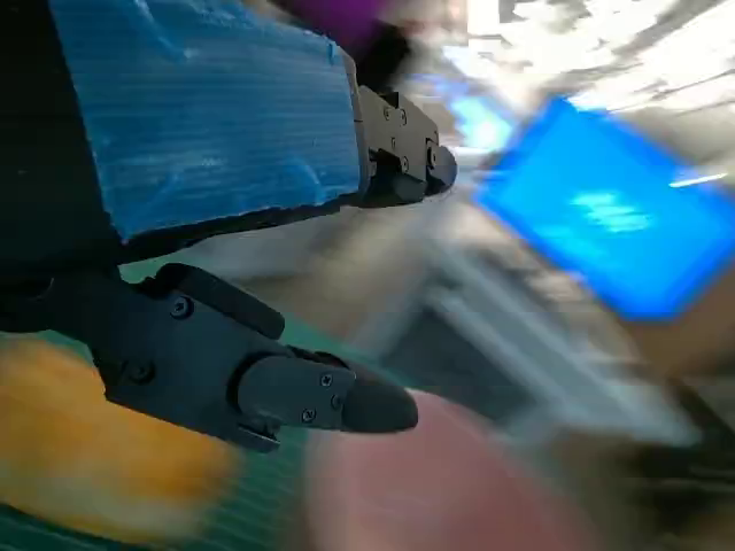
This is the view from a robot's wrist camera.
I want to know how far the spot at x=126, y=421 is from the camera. 228 millimeters
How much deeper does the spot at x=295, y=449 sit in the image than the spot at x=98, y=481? 90 millimeters
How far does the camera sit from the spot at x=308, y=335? 424 millimeters
